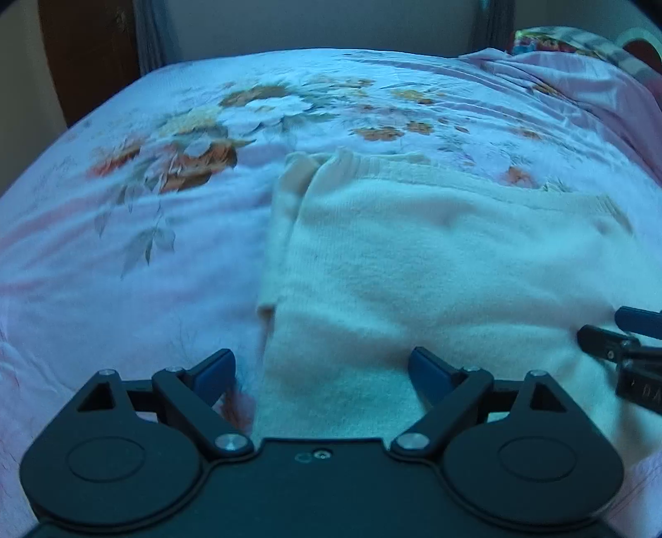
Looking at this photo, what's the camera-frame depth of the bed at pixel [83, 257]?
21.7 centimeters
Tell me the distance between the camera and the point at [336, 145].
29.5 centimeters
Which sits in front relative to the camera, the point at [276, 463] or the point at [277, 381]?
the point at [276, 463]
